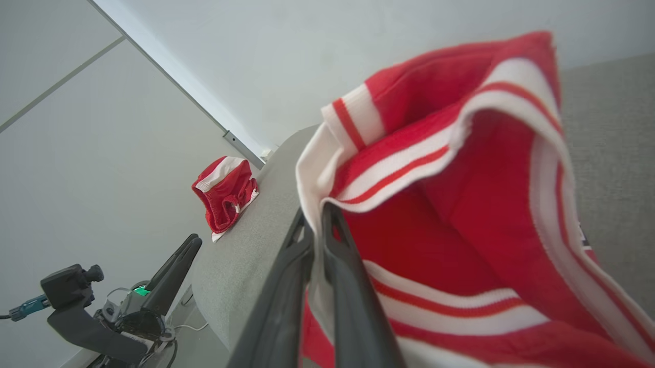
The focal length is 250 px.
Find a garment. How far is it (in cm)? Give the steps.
Position in the image: (223, 187)
Edge pixels: (215, 161), (237, 219)
Span in the image = √((237 - 215)² + (219 - 161)²) = 62 px
True span ≈ 12.6 cm
Depth = focal length × true span / span in the image = 250 × 12.6 / 62 = 50.8 cm
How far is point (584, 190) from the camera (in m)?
0.177
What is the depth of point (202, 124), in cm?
106.3
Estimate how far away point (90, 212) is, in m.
0.813
